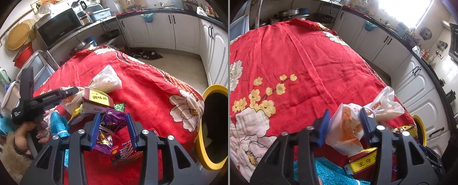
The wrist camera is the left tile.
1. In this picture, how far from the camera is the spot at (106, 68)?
~20.2 cm
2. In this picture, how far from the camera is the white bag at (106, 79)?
~18.4 cm
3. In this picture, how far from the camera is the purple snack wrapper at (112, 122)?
~11.6 cm
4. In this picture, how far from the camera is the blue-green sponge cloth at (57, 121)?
~17.8 cm
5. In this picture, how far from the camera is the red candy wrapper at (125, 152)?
~9.8 cm
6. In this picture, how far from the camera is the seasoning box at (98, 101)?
~13.6 cm
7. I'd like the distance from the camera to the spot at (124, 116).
~11.6 cm
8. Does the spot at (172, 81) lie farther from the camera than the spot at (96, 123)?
yes
